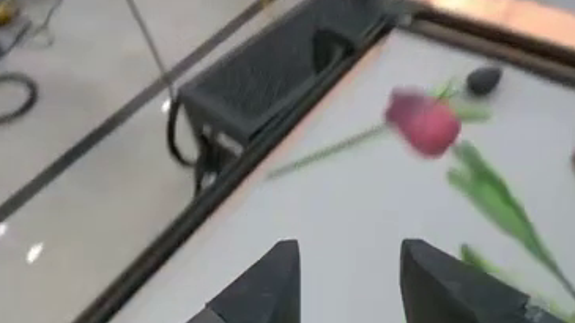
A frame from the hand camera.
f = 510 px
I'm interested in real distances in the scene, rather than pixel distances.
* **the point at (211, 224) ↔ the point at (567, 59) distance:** 0.5 meters.
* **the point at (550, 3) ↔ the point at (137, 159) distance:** 1.8 meters.
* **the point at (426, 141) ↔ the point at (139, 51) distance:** 2.2 meters.
